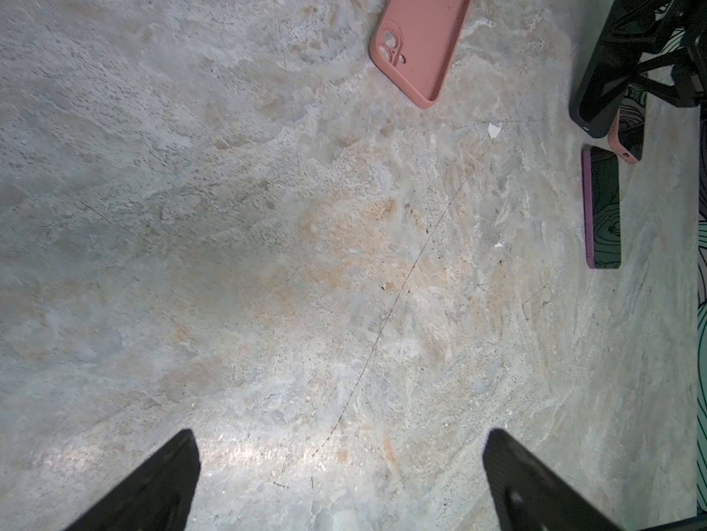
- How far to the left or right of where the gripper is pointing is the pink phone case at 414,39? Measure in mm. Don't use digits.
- Seventy-two millimetres right.
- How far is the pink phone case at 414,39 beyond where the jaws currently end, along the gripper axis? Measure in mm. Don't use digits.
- Two hundred sixty-five millimetres.
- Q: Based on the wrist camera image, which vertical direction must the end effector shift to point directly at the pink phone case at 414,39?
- Up.
